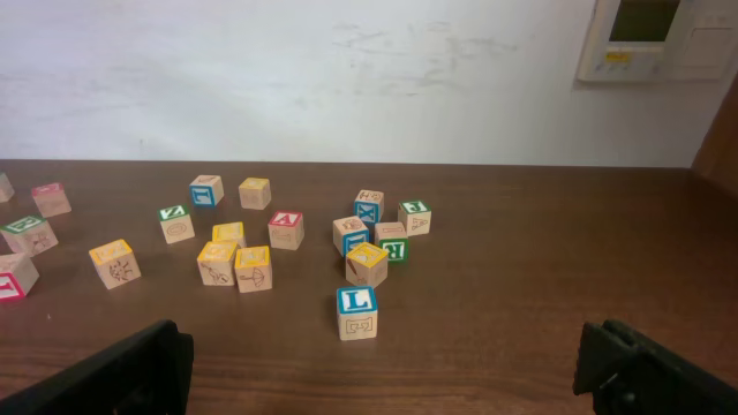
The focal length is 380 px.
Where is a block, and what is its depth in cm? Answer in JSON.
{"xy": [354, 299], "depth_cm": 30.4}
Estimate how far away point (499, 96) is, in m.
0.582
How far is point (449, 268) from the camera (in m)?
0.391
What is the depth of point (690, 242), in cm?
44.2
